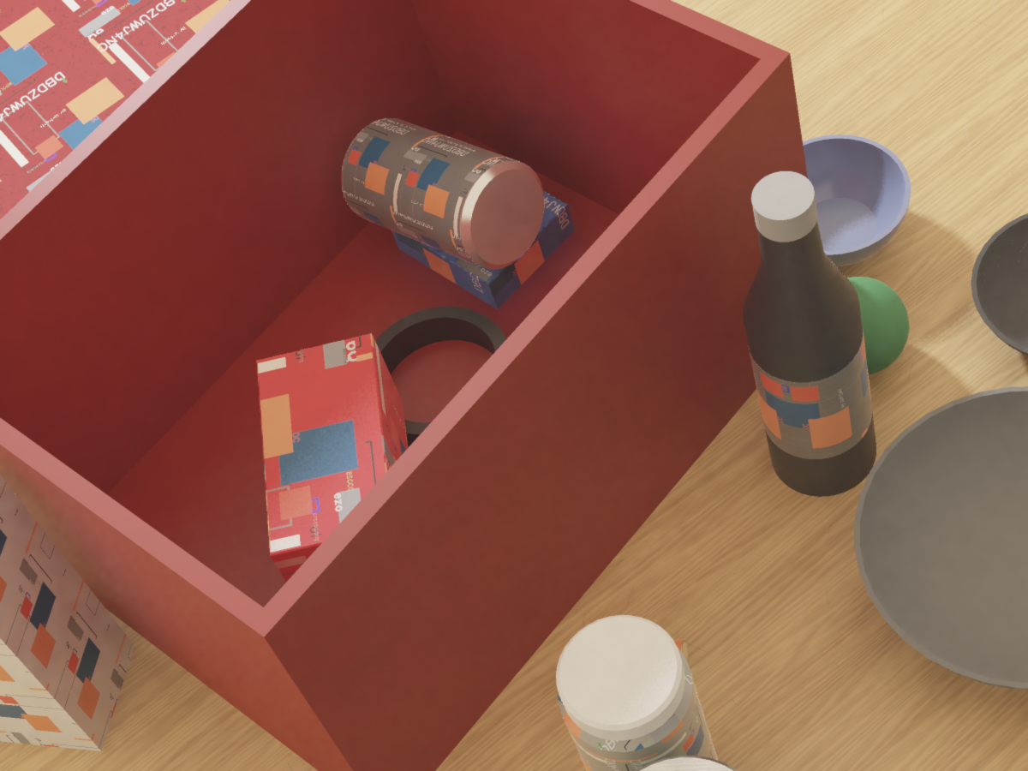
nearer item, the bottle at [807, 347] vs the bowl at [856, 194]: The bottle
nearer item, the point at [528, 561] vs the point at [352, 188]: The point at [528, 561]
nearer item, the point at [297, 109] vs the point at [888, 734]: The point at [888, 734]
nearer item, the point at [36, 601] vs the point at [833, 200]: The point at [36, 601]
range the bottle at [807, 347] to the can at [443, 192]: 0.266 m
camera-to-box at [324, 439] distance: 1.116 m
